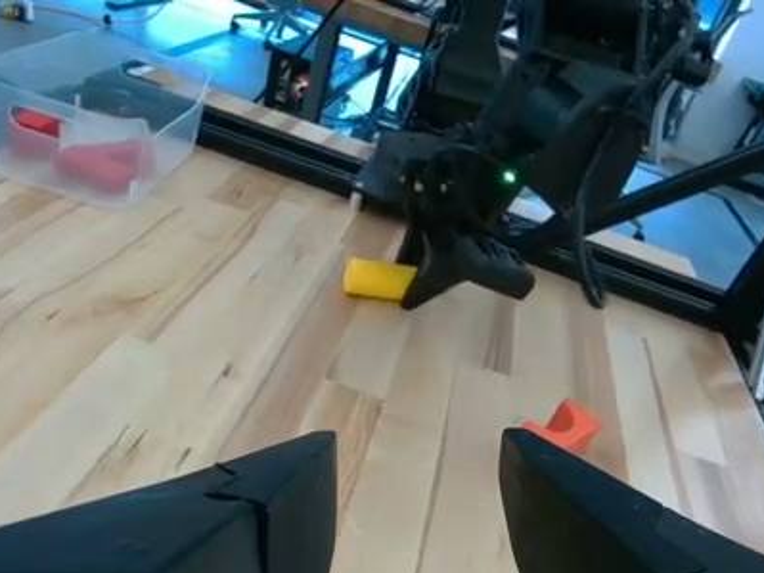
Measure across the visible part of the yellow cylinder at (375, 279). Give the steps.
True size: about 5.3 cm
Opposite edges: (345, 276), (408, 283)
Size in the image = sqrt((408 - 345)^2 + (283 - 276)^2) = 63 px
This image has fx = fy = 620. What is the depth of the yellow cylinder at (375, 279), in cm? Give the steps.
Distance from the camera = focal length * true size / size in the image = 620 * 5.3 / 63 = 52.2 cm
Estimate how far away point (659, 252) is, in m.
0.775
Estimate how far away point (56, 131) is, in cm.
49.5
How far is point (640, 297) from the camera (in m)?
0.659
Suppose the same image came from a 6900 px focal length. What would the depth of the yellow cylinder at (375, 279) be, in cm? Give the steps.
Distance from the camera = focal length * true size / size in the image = 6900 * 5.3 / 63 = 580.5 cm
